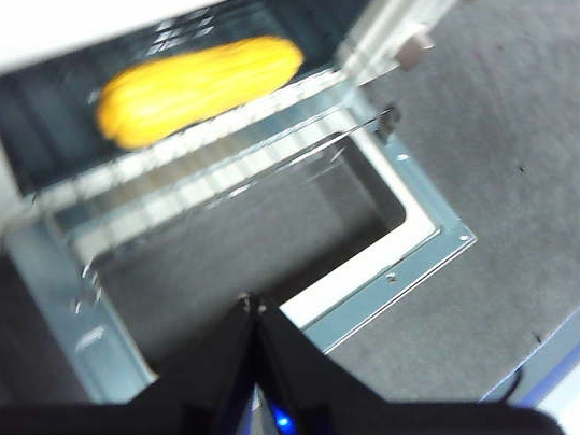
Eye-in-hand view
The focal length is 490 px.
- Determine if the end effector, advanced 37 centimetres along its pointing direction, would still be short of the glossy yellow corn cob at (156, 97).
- no
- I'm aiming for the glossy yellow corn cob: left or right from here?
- left
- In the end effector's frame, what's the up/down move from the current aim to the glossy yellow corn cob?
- up: 3.6 centimetres
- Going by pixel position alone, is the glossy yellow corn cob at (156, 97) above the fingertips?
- yes
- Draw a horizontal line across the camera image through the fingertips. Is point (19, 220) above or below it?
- above
